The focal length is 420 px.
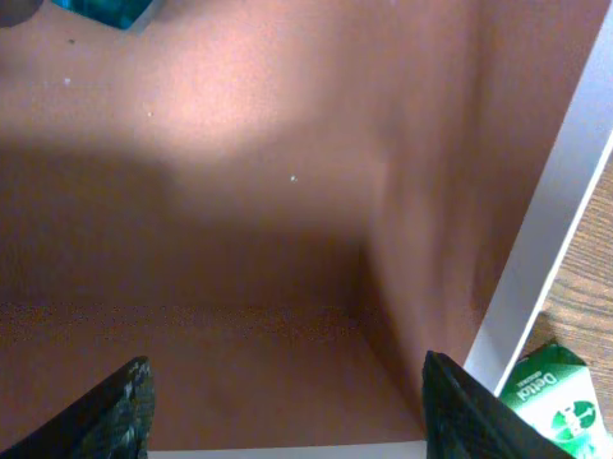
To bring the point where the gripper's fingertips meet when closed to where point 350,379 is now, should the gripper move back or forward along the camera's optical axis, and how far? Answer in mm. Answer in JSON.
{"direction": "forward", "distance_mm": 65}

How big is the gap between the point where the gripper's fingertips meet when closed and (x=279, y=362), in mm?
69

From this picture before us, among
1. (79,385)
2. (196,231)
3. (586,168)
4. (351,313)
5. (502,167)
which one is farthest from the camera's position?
(351,313)

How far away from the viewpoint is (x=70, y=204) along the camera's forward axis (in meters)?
0.154

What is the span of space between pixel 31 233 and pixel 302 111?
11.7 centimetres

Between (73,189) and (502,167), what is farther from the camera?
(73,189)

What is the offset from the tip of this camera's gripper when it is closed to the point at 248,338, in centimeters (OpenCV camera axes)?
(-1.7, 1.1, 7.7)

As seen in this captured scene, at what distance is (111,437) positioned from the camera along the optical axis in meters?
0.071

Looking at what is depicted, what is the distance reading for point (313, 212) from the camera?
0.181 meters

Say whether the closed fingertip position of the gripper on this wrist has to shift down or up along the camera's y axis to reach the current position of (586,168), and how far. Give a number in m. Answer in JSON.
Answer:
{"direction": "up", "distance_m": 0.048}

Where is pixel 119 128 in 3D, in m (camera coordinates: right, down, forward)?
(-0.070, -0.038, 0.148)

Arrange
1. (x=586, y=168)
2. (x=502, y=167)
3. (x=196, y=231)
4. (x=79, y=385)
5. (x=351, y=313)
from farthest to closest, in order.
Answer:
(x=351, y=313)
(x=196, y=231)
(x=79, y=385)
(x=502, y=167)
(x=586, y=168)

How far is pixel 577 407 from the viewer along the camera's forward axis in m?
0.229

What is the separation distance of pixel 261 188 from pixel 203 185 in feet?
0.077

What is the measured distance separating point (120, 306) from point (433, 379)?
136mm

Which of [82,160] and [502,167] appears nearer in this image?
[502,167]

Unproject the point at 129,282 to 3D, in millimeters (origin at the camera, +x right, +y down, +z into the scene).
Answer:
(-75, 23, 170)

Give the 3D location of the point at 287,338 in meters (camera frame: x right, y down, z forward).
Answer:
(-0.008, 0.046, 0.176)

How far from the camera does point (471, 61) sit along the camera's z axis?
0.448 feet

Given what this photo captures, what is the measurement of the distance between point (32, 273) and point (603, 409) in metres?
0.344

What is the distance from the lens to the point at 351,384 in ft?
0.517

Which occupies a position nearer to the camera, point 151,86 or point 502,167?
point 502,167

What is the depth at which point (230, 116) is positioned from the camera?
0.516 ft

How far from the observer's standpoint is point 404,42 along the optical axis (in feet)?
0.540

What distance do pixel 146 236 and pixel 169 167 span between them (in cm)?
3.1

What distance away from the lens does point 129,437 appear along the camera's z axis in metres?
0.080

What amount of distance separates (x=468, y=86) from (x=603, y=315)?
19.1 centimetres
